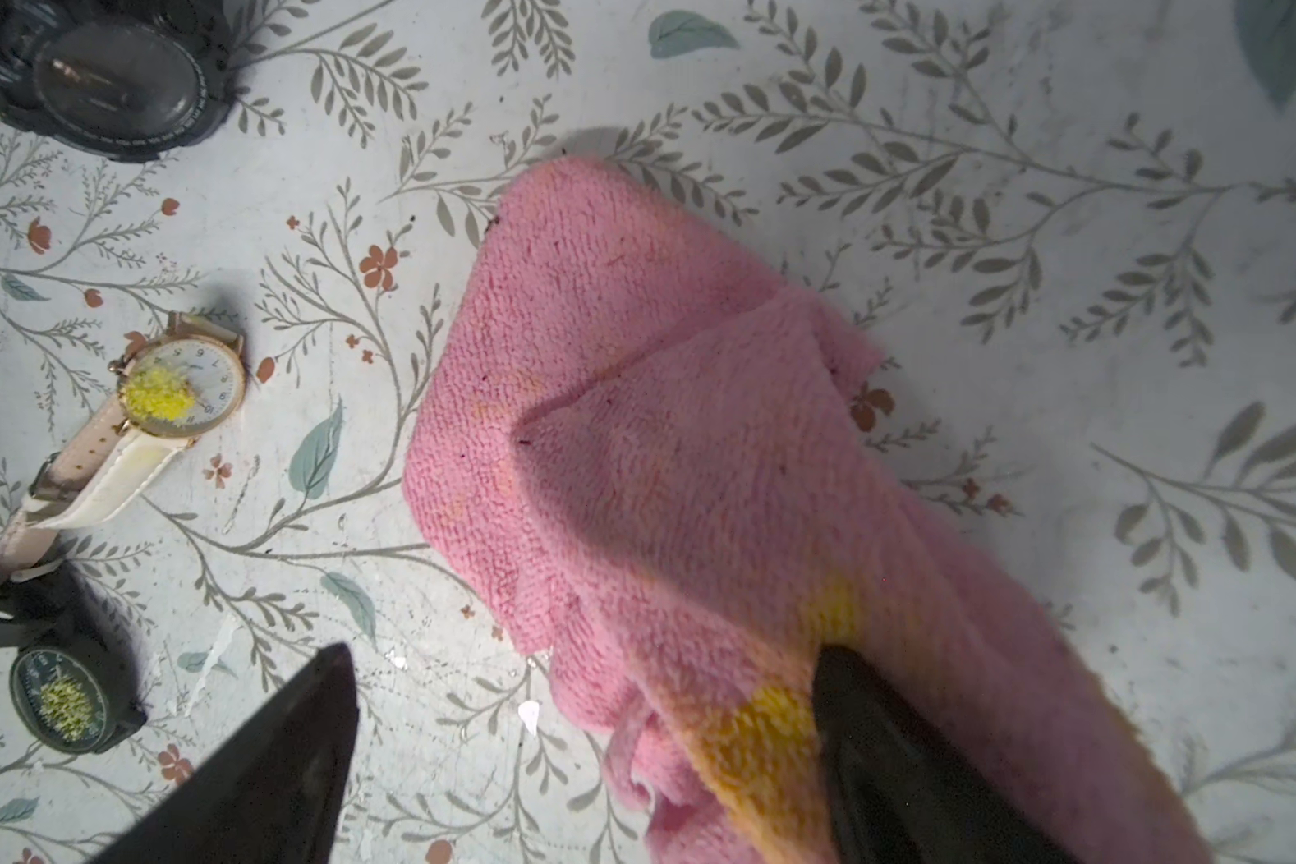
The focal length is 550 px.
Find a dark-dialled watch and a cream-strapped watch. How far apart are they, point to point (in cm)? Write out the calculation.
Dark-dialled watch: pixel (72, 684), depth ≈ 18.8 cm
Cream-strapped watch: pixel (182, 379), depth ≈ 16.7 cm
Difference across the image ≈ 11.1 cm
Depth difference = 18.8 - 16.7 = 2.1 cm
Distance = √(difference across the image² + depth difference²) = √(11.1² + 2.1²) = 11.3 cm
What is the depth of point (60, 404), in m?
0.20
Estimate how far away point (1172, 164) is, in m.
0.12
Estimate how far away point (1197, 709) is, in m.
0.13
